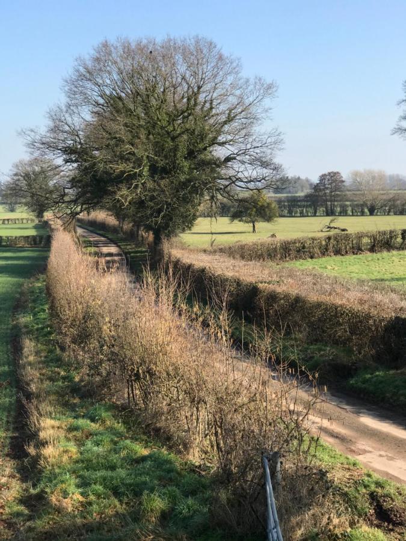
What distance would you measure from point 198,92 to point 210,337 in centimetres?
2709

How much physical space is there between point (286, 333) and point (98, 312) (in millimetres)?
5439

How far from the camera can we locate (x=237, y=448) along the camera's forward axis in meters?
5.91

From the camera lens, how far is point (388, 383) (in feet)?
36.4

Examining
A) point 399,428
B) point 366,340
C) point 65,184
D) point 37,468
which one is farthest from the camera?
point 65,184

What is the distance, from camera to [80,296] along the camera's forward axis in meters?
14.1

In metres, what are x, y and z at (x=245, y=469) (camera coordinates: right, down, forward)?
(0.45, 2.07, 5.60)

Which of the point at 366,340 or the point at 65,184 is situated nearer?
the point at 366,340

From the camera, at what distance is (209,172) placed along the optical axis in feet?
110

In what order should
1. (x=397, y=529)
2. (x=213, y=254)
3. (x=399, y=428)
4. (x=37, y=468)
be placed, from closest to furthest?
(x=397, y=529), (x=37, y=468), (x=399, y=428), (x=213, y=254)

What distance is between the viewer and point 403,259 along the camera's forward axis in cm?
3431

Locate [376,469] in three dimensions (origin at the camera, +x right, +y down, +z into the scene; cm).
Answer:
(251, 288, 775)

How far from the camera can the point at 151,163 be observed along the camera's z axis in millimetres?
32375

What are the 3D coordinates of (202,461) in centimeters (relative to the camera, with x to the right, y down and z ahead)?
(-1, 271, 760)

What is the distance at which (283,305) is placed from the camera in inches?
592

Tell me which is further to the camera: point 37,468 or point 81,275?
point 81,275

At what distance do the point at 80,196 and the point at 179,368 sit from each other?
27.9 metres

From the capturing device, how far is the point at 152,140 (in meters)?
32.1

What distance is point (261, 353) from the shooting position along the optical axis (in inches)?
256

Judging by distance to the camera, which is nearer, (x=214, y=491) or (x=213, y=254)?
(x=214, y=491)

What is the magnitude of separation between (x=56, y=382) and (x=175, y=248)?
18316 millimetres

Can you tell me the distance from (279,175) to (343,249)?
718 cm

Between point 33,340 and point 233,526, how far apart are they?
1186 centimetres
